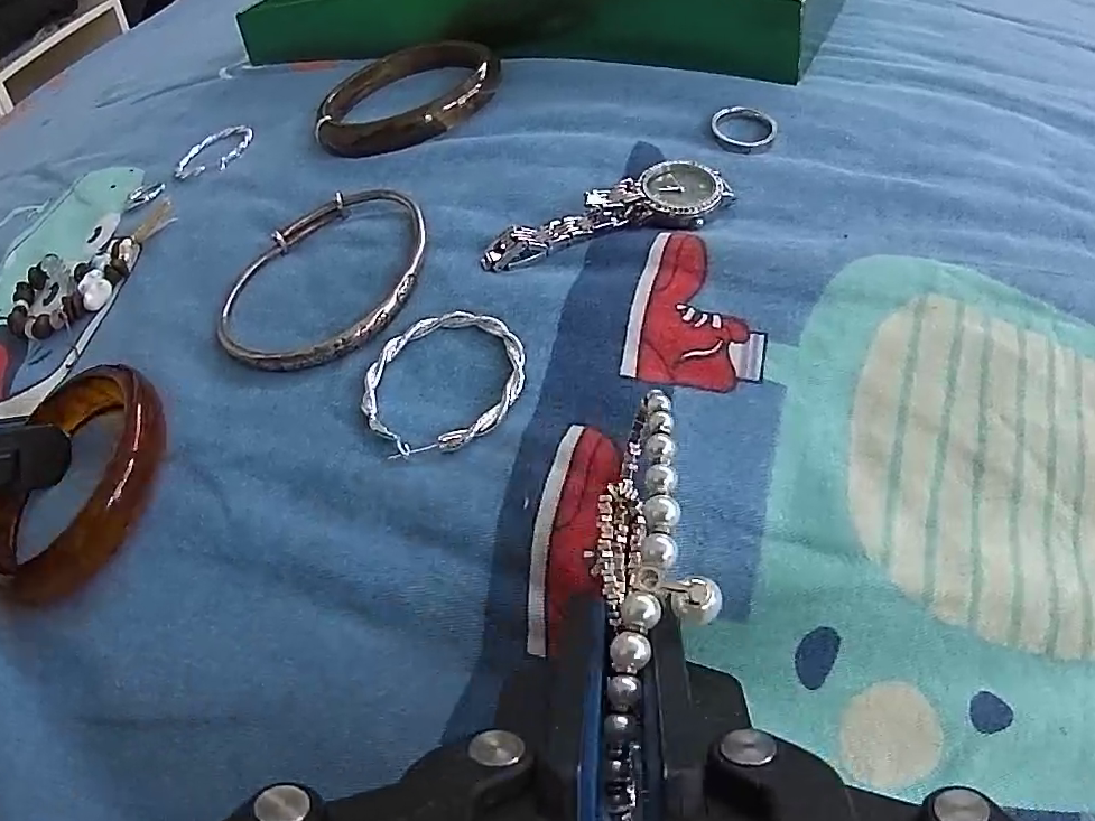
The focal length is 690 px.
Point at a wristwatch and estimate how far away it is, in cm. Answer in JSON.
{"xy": [675, 196], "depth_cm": 18.1}
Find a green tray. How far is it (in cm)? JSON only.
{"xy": [744, 5], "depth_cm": 20.7}
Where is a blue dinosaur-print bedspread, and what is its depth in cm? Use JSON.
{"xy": [1086, 409], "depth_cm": 13.4}
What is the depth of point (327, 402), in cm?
15.6
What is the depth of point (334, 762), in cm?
10.7
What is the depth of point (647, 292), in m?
0.164
